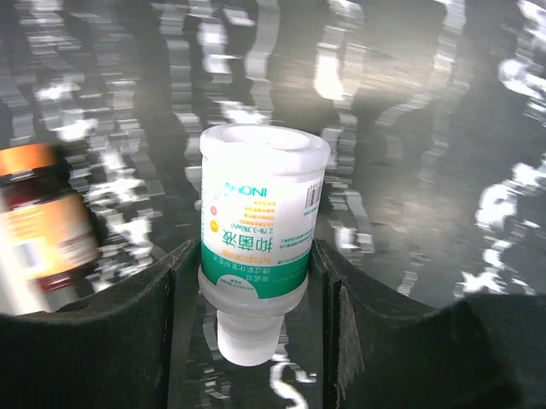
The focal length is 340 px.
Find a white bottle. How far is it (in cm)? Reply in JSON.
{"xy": [262, 169], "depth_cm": 10.1}
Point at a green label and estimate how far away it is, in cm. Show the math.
Location: (277, 280)
Edges: (202, 269), (304, 275)
Span in the image = √((304 − 202)² + (275 − 269)²) = 102 px
Real span ≈ 3.9 cm
Distance from the camera = focal length × real span ÷ span in the image = 340 × 3.9 ÷ 102 = 13.0 cm
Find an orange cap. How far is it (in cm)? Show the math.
Location: (21, 158)
Edges: (23, 146), (28, 170)
Span in the image = √((28 − 23)² + (170 − 146)²) = 25 px
Real span ≈ 1.6 cm
Distance from the camera = focal length × real span ÷ span in the image = 340 × 1.6 ÷ 25 = 21.8 cm
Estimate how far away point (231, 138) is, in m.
0.114
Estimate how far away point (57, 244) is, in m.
0.223
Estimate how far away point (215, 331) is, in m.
0.262
